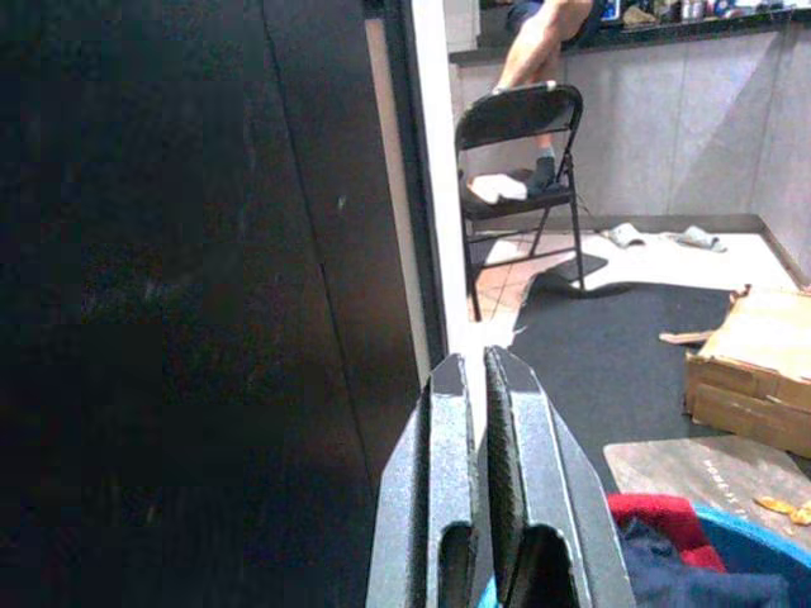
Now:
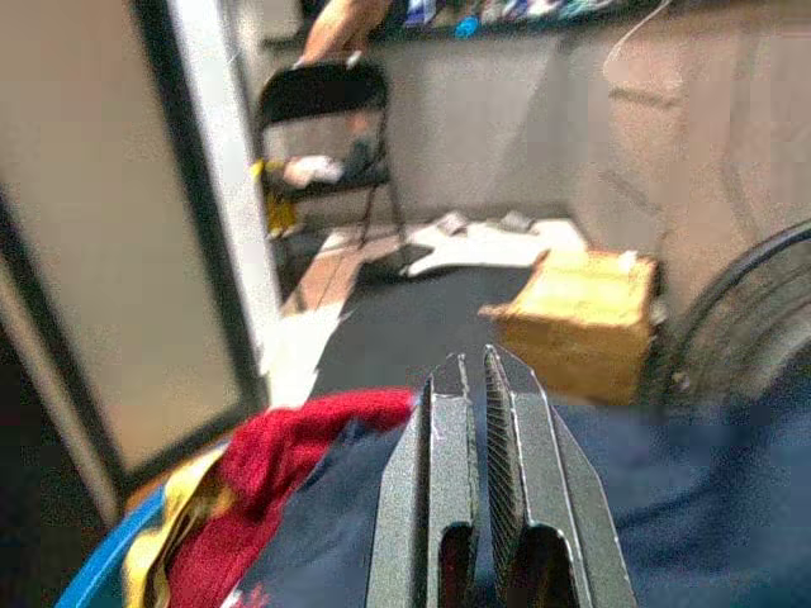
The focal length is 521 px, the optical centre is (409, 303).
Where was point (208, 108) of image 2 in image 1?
[434, 155]
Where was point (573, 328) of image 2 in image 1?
[779, 381]
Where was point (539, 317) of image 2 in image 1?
[740, 364]
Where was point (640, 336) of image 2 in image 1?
out of view
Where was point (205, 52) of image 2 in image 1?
[436, 105]
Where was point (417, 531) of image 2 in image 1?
on the gripper
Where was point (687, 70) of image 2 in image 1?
out of view
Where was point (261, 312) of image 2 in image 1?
[457, 329]
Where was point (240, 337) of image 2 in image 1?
[441, 354]
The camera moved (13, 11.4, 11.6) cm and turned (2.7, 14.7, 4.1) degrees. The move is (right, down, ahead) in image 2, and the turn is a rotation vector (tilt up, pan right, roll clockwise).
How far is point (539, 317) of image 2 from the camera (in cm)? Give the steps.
In image 1: (740, 364)
Lens distortion: small
With the camera's turn undone = (740, 364) rotated by (-2.7, -14.7, -4.1) degrees = (581, 364)
Shift in y = 364 - 317 = 47 px
Pixels from centre = 364 - 303 = 61 px
Depth = (focal length × move down - pixels from centre × move ahead) / shift = (521 × 11.4 - 61 × 11.6) / 47 = (5939.4 - 707.6) / 47 = 5231.8 / 47 = 111.3 cm
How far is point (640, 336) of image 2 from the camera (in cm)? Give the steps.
In image 1: out of view, so can't triangulate
Depth ≈ 103.7 cm
